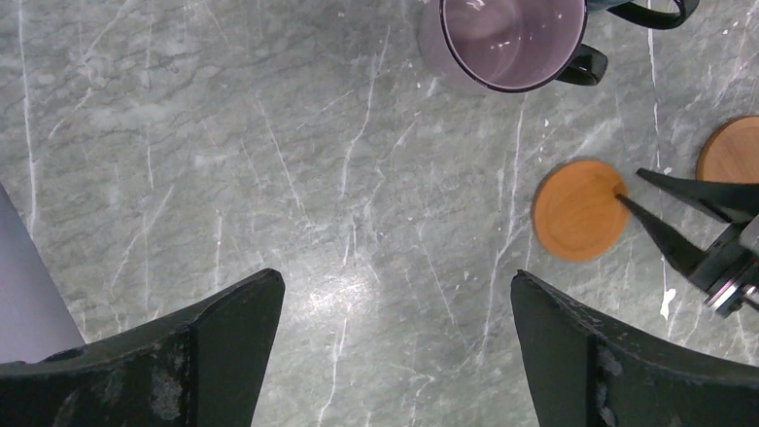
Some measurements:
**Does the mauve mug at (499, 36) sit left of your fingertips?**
No

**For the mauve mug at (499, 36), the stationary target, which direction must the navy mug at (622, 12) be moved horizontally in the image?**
left

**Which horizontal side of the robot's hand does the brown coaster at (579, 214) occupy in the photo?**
right

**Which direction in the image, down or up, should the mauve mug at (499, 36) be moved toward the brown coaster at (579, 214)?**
down

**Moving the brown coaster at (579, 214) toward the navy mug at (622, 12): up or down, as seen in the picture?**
up

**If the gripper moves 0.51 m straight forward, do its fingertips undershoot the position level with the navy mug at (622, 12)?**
No

